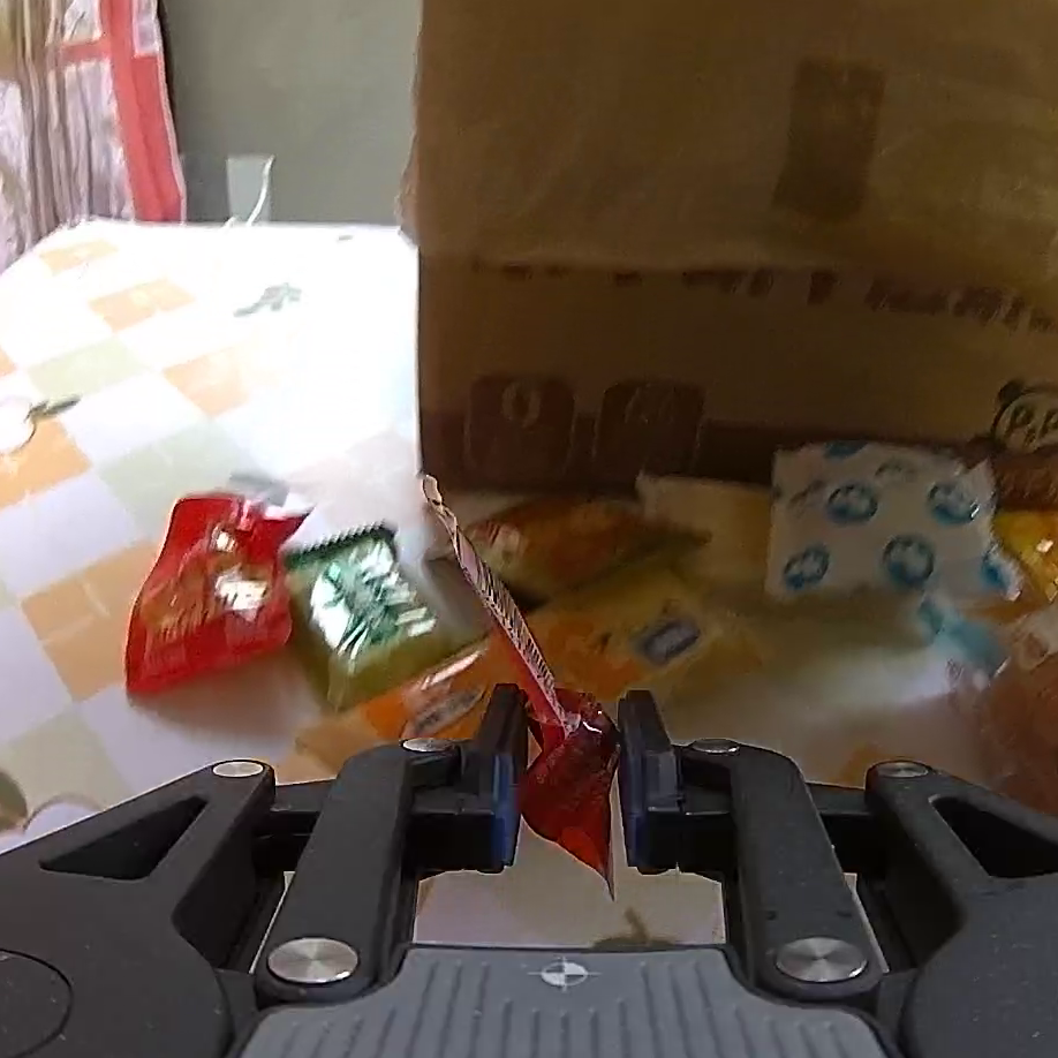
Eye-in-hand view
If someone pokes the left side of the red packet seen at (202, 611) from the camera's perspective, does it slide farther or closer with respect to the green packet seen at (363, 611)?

closer

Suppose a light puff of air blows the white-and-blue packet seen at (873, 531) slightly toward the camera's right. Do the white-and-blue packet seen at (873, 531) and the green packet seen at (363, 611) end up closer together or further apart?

further apart

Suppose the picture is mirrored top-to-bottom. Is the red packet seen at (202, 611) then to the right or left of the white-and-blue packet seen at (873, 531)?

left

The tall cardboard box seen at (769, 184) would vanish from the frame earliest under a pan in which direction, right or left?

left

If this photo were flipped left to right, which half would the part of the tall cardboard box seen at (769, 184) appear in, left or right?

left

